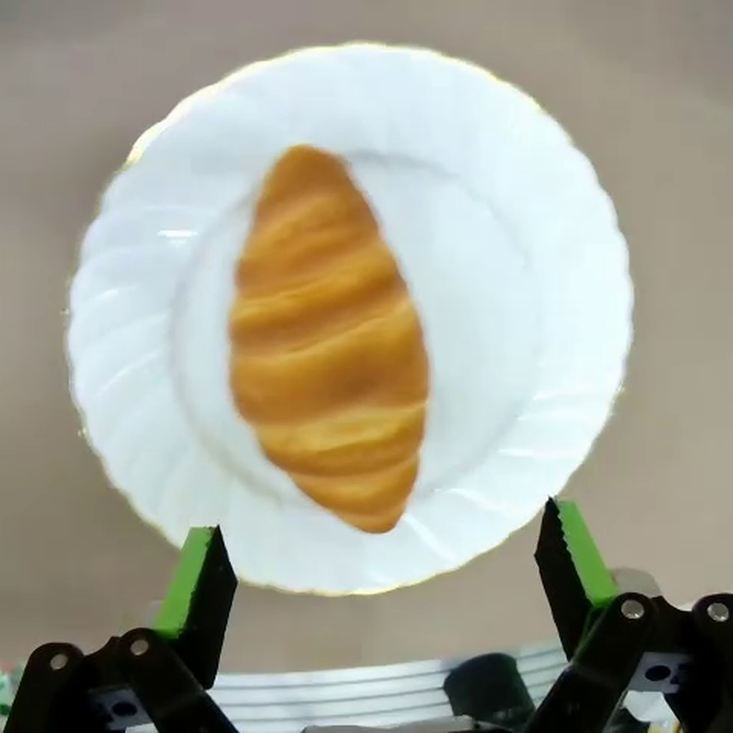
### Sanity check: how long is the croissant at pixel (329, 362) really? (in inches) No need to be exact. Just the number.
5

